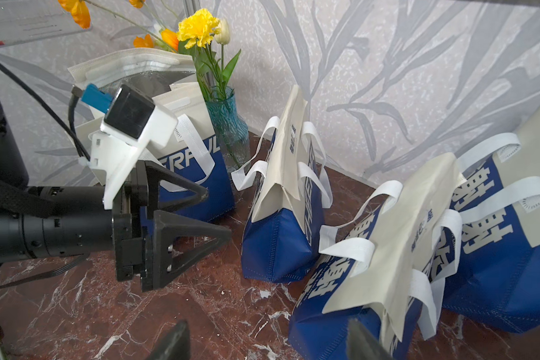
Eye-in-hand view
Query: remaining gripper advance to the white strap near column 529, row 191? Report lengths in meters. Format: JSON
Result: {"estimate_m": 0.178}
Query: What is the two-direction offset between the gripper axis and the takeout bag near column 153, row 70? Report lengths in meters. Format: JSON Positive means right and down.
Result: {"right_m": -0.198, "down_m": -0.104}
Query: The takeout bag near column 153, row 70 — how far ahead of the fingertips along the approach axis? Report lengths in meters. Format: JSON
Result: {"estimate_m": 0.372}
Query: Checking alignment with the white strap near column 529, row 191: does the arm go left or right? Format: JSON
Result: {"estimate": "right"}
